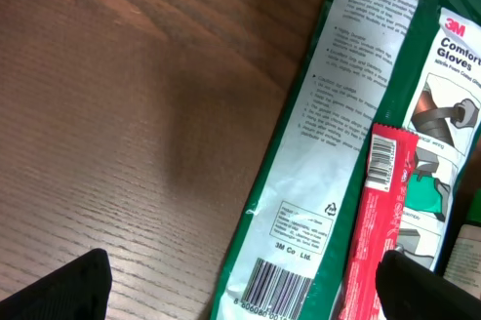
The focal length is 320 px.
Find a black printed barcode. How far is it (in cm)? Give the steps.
Location: (276, 290)
Opposite edges: (250, 279), (304, 302)
Size in pixels = sqrt((304 - 250)^2 + (302 - 279)^2) = 59 px
Physical size ≈ 3.6 cm
Depth = focal length * physical size / size in pixels = 320 * 3.6 / 59 = 19.5 cm
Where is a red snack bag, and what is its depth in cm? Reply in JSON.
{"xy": [393, 141], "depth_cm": 19.6}
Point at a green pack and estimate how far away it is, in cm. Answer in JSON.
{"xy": [411, 49], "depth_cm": 20.0}
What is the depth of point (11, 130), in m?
0.183
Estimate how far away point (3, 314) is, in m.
0.058
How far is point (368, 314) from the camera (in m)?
0.189
